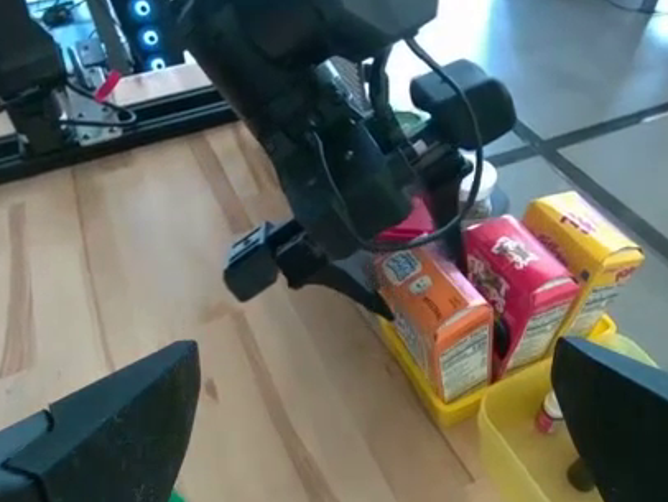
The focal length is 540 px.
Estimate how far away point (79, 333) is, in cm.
47.0
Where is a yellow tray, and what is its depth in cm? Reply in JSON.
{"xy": [453, 412], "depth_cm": 36.0}
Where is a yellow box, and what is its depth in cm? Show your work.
Location: (603, 257)
Endpoints: (523, 224), (611, 300)
Apparent size = √((611 − 523)² + (300 − 224)²) = 116 px
Physical size ≈ 7.8 cm
Depth = focal length × physical size / apparent size = 540 × 7.8 / 116 = 36.3 cm
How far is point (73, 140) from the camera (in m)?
0.628
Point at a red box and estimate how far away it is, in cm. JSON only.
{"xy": [519, 277], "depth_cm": 33.3}
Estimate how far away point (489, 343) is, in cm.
33.7
